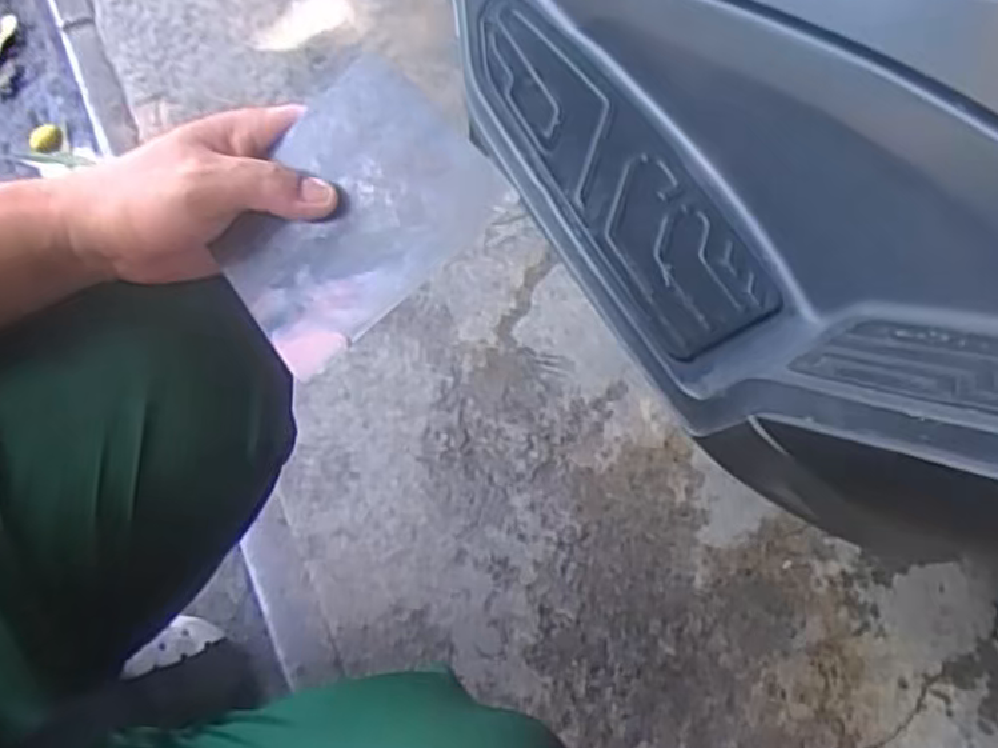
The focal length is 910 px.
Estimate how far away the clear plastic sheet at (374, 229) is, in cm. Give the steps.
Edges: (245, 305), (453, 119)
Real span ≈ 13.6 cm
Apparent span = √((453 − 245)² + (305 − 119)²) = 279 px
Distance = focal length × real span ÷ apparent span = 910 × 13.6 ÷ 279 = 44.4 cm
